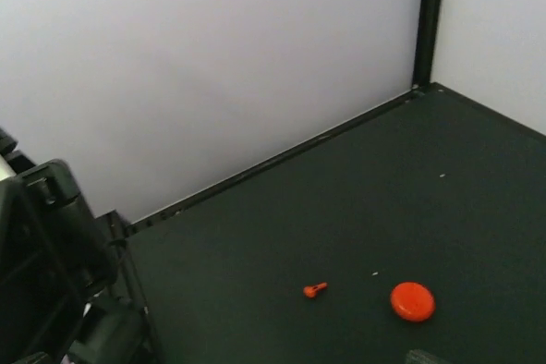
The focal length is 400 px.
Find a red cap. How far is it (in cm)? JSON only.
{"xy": [410, 296], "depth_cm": 50.7}
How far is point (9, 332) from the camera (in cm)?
13.8
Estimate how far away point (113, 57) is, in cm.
61.5
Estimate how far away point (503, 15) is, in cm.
68.1
